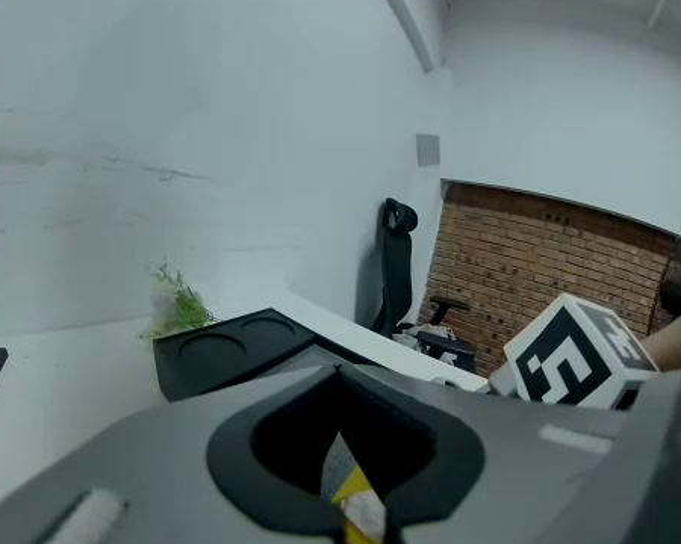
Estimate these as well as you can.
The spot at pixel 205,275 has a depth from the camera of 471 millimeters.
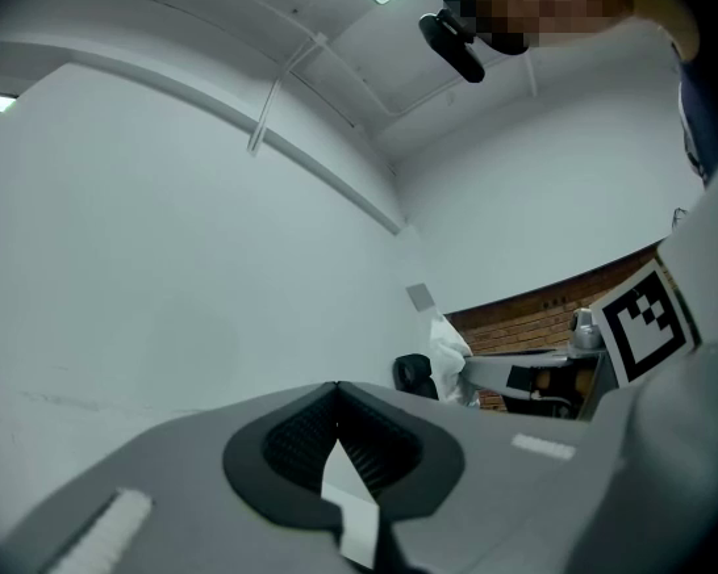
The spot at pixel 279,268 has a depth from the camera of 651 millimeters.
